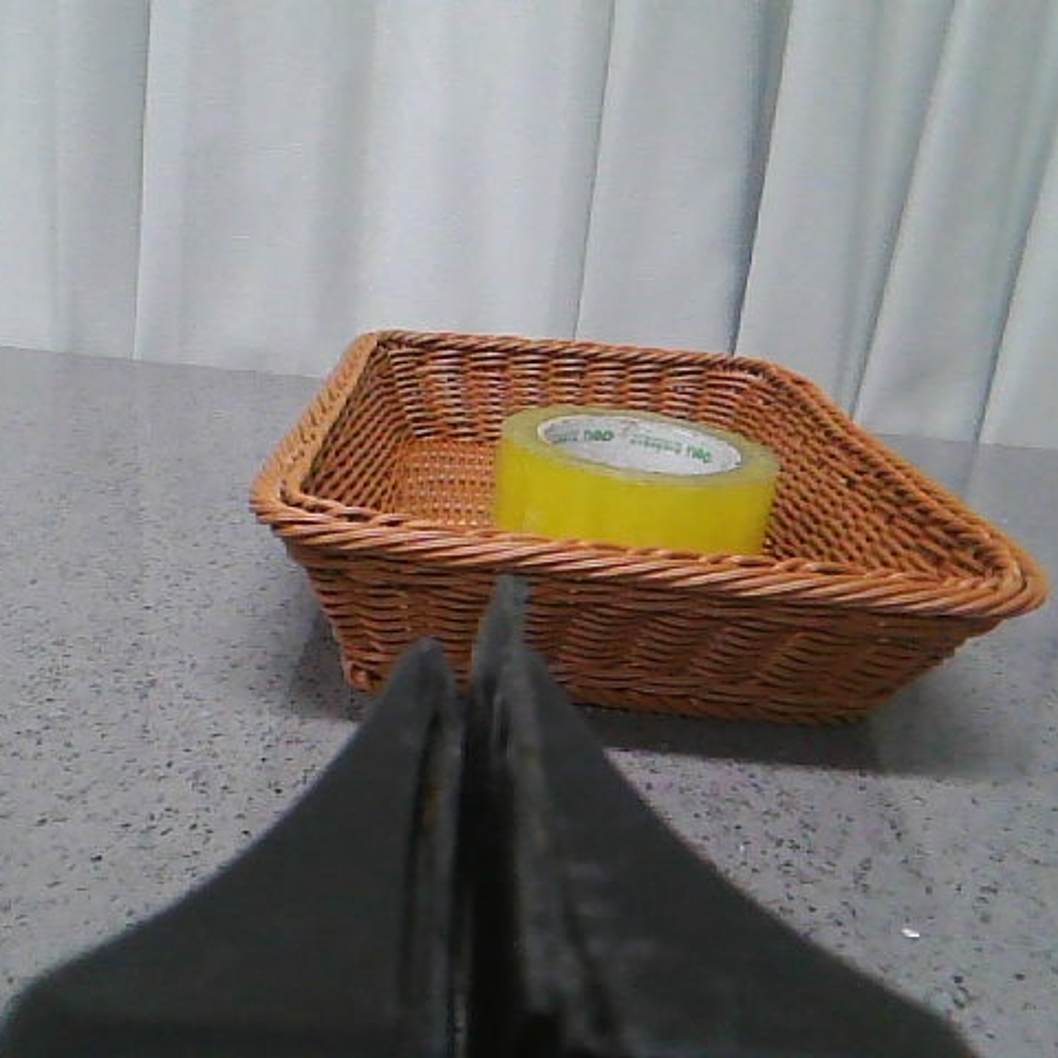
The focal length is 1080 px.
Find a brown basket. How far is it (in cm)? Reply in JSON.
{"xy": [657, 631], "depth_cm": 31.8}
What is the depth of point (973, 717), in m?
0.37
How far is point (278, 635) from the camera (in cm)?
38.2
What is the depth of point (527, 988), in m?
0.07
